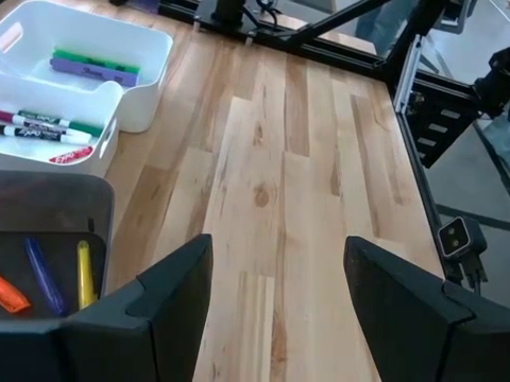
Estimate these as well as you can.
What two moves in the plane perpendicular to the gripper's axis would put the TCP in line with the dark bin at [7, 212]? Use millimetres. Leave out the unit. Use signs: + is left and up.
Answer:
[+240, -70]
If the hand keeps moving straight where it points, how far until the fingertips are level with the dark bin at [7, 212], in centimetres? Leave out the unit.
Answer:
19.5
